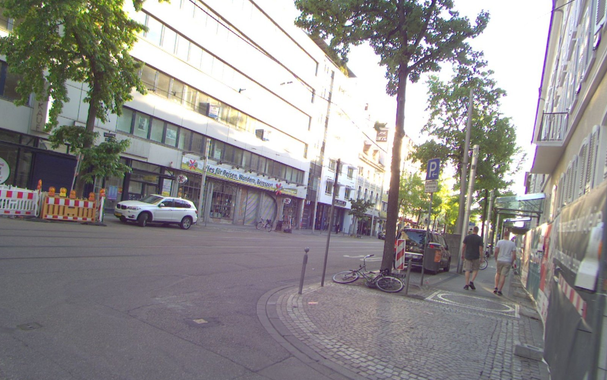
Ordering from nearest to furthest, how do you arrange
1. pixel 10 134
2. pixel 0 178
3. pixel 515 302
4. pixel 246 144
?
pixel 515 302
pixel 0 178
pixel 10 134
pixel 246 144

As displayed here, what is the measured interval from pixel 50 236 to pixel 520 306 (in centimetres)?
1298

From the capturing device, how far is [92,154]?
16.8 metres

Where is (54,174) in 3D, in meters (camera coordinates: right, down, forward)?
(-13.88, -0.79, 20.61)

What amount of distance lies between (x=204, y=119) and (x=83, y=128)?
12.4 metres

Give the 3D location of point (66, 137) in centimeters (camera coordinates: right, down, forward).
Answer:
(-1079, -228, 1699)

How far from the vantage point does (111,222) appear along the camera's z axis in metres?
19.2

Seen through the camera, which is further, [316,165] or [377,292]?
[316,165]

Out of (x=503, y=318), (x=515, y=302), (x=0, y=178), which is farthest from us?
(x=0, y=178)

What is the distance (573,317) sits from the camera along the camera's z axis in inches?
116

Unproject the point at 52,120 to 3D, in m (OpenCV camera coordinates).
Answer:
(-10.84, -2.87, 16.11)

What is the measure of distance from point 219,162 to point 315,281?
76.3 ft

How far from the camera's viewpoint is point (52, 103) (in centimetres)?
1969

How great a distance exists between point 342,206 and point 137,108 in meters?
34.7

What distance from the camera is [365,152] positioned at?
6418 cm

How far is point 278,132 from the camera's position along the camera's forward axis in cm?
3868

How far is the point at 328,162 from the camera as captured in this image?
49.1 m

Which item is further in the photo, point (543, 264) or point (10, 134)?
point (10, 134)

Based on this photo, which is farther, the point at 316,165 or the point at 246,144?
the point at 316,165

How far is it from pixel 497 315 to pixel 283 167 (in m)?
34.4

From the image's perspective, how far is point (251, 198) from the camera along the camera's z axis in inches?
1438

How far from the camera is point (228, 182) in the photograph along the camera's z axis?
1305 inches

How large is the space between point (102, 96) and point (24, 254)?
11.7 metres
